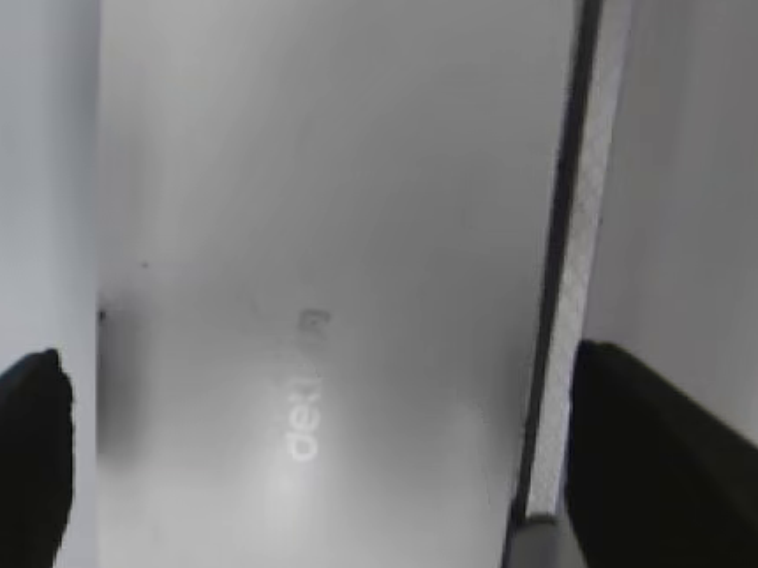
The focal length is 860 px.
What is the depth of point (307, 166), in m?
0.120
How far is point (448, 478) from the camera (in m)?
0.131
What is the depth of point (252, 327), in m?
0.126
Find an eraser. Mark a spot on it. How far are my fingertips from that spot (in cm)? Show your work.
Where the fingertips would meet: at (316, 405), depth ≈ 12.1 cm
Eraser: at (332, 309), depth ≈ 12.5 cm
Ahead = object depth - fingertip depth = 12.5 - 12.1 = 0.4 cm
Right of the fingertips ≈ 0.2 cm
Down from the fingertips ≈ -1.3 cm
Straight-line distance = sqrt(ahead^2 + right^2 + down^2) = sqrt(0.4^2 + 0.2^2 + (-1.3)^2) = 1.4 cm
